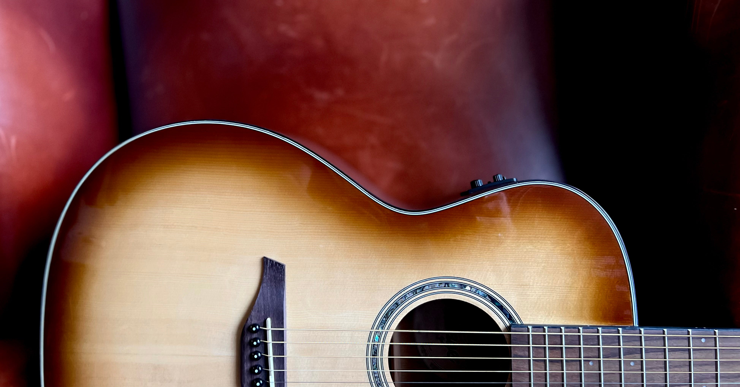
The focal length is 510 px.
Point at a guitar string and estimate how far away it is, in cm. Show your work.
Location: (479, 344)
Edges: (261, 340), (738, 348)
Span in the image = √((738 - 261)² + (348 - 340)²) = 477 px
Real span ≈ 37.0 cm
Depth = focal length × real span / span in the image = 510 × 37.0 / 477 = 39.6 cm
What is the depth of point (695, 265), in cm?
49.2
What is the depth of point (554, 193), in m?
0.408
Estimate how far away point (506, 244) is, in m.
0.401
